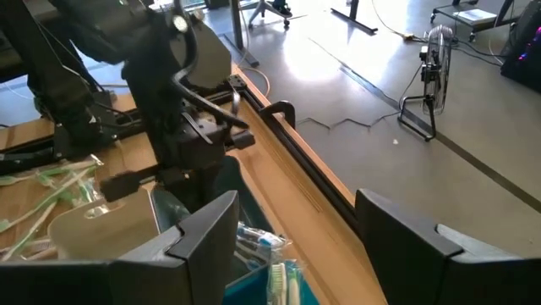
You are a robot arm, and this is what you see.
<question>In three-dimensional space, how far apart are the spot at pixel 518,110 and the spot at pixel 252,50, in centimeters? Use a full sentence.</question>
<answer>The spot at pixel 252,50 lies at a distance from the spot at pixel 518,110 of about 219.3cm.</answer>
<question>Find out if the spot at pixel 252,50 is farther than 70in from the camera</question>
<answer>yes</answer>
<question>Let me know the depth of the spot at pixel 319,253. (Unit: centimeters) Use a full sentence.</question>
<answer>The spot at pixel 319,253 is at a depth of 41.7cm.</answer>
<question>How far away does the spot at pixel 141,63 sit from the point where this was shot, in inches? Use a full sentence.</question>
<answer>Looking through the camera, the spot at pixel 141,63 is about 10.3in away.</answer>
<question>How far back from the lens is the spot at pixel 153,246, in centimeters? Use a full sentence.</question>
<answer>Measured from the camera, the spot at pixel 153,246 is 6.2cm away.</answer>
